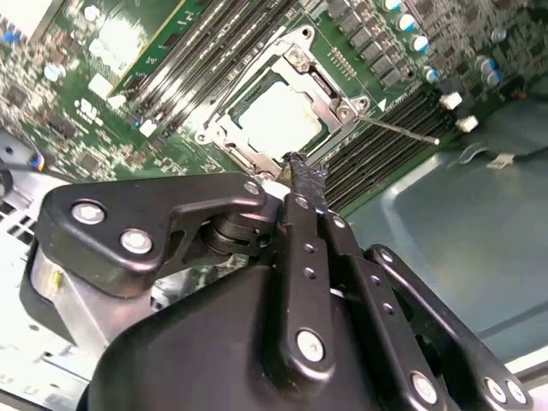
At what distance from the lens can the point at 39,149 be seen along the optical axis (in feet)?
0.78

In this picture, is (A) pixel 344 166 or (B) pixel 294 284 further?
(A) pixel 344 166

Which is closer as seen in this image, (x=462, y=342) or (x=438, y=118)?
(x=462, y=342)

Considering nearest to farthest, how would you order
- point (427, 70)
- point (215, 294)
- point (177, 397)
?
point (177, 397) < point (215, 294) < point (427, 70)

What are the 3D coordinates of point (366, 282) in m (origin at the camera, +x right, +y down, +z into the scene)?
(0.025, 0.021, 0.089)

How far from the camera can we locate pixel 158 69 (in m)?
0.20

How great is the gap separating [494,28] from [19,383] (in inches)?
15.51

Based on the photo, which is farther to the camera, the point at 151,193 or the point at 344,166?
the point at 344,166

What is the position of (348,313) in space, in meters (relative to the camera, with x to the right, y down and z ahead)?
(0.019, 0.028, 0.086)

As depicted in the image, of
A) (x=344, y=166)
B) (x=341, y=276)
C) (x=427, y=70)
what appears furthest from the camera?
(x=344, y=166)

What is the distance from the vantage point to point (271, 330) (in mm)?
66

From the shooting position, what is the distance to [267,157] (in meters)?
0.23

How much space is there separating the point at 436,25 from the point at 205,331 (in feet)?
0.69

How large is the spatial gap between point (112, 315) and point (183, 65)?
17.5 centimetres

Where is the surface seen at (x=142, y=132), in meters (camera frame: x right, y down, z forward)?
(-0.081, -0.045, 0.212)

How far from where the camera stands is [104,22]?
0.642 ft

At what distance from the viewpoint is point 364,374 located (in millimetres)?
71

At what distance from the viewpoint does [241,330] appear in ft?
0.22

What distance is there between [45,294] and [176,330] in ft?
0.12

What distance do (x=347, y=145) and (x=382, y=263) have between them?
5.31 inches

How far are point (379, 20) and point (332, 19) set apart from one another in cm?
2.7

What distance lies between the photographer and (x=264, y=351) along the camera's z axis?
0.213ft

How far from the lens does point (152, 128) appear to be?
8.35 inches
